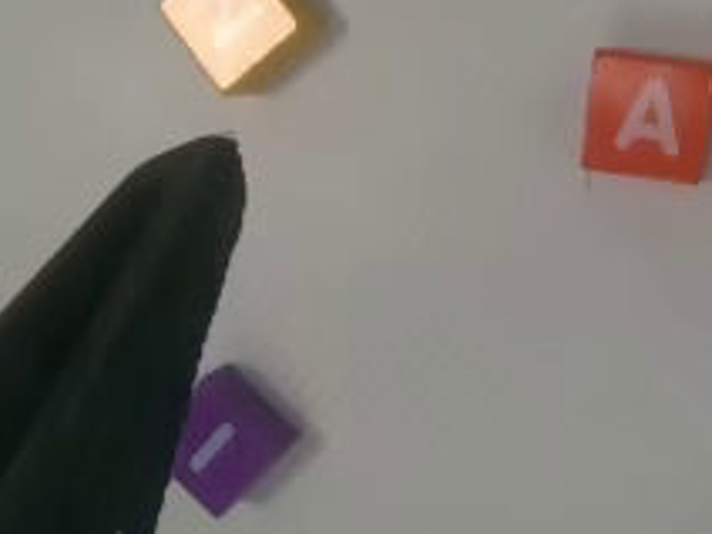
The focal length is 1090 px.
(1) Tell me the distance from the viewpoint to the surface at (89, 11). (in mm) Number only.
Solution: 318
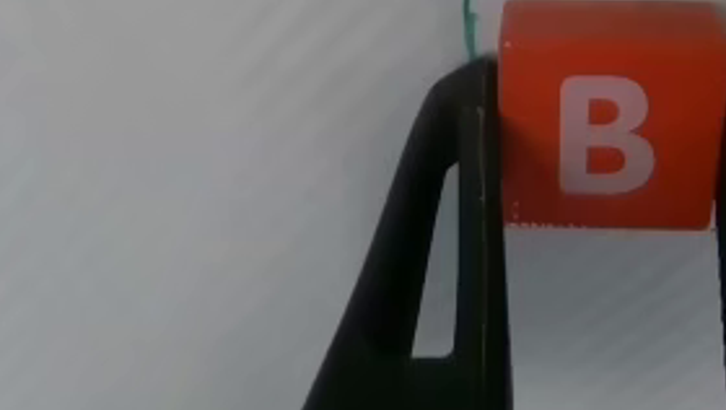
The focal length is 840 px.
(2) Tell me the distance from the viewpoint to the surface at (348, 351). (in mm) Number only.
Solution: 85
